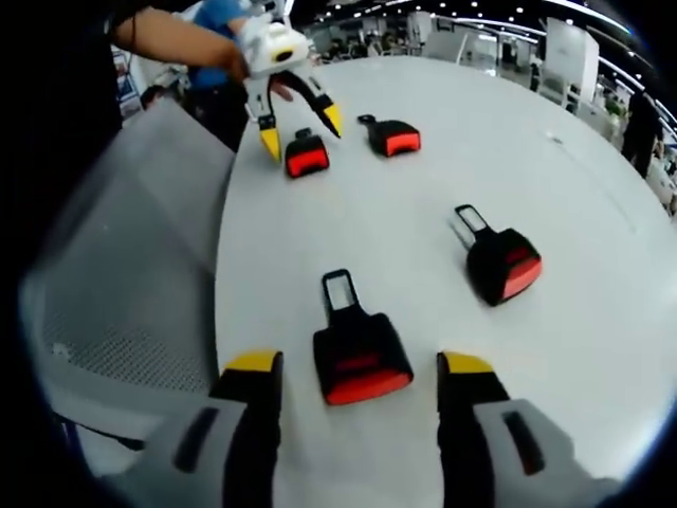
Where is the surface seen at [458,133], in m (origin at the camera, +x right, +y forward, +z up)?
(0.167, 0.275, 0.188)

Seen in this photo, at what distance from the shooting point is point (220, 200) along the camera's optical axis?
0.29 m

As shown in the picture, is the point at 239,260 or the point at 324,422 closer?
the point at 324,422

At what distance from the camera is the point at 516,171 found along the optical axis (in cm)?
21.2

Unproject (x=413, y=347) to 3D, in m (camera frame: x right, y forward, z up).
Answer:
(0.041, 0.131, -0.058)

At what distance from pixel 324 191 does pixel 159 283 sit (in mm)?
189

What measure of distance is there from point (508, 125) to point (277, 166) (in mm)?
429

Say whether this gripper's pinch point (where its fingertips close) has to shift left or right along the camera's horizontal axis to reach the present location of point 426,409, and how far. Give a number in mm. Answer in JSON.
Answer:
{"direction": "right", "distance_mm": 43}

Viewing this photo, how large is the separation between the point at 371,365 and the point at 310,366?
0.05m

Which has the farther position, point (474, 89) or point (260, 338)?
point (474, 89)

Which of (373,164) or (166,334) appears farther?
(373,164)

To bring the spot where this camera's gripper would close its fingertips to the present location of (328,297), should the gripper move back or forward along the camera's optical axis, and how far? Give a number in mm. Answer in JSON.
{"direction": "forward", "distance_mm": 29}

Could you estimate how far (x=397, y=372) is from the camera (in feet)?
0.33

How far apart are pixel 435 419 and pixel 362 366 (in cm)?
6.3

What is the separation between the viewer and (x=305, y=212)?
216mm

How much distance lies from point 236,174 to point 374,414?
0.35 meters

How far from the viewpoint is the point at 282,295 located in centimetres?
16.7

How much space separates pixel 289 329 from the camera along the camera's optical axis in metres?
0.15

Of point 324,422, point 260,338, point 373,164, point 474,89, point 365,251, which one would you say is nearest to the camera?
point 324,422

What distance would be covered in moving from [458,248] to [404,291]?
0.197 feet

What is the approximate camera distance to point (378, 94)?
1.408 feet

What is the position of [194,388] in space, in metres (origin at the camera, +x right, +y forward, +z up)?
(-0.116, 0.114, -0.099)

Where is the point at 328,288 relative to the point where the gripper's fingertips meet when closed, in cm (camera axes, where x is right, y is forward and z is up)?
(-1.9, 4.0, 3.8)

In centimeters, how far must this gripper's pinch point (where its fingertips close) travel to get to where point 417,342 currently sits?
4.1

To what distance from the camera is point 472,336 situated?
0.414 ft

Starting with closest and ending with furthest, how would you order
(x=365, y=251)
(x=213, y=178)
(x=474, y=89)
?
(x=365, y=251) → (x=213, y=178) → (x=474, y=89)

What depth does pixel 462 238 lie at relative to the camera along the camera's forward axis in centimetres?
17.1
